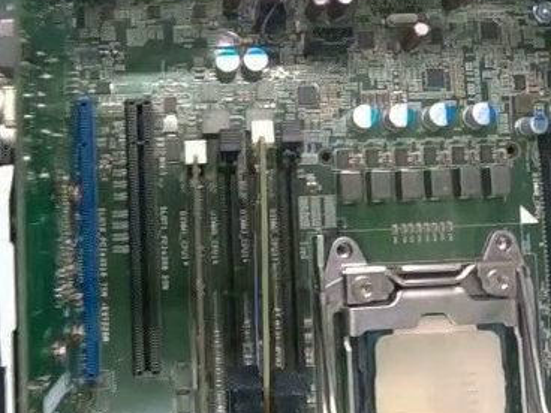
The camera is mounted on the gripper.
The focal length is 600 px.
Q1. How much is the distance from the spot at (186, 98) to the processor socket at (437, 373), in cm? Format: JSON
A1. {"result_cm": 12.4}

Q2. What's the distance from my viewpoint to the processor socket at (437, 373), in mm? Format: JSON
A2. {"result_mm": 204}

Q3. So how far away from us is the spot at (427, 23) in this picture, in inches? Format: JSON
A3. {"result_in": 8.2}

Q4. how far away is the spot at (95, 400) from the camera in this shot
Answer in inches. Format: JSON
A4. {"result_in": 7.7}

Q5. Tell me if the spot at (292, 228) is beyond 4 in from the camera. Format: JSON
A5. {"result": true}

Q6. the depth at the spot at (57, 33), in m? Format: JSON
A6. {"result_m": 0.157}

